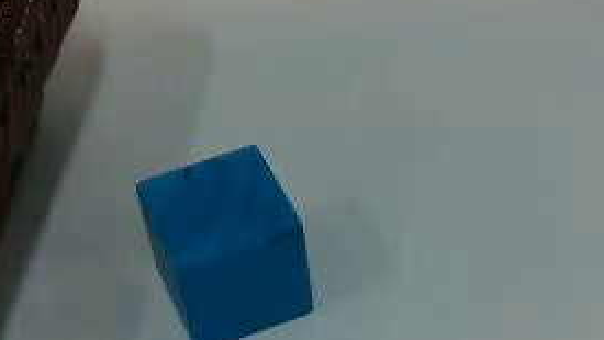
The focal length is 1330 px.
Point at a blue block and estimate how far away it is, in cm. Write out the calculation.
Position in the image: (222, 224)
Edges: (202, 163), (257, 329)
Size in pixels = sqrt((257 - 202)^2 + (329 - 163)^2) = 175 px
Physical size: about 6.6 cm
Depth = focal length * physical size / size in pixels = 1330 * 6.6 / 175 = 50.2 cm
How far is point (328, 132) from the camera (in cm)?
58.8
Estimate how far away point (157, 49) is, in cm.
63.4
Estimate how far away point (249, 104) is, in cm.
60.4
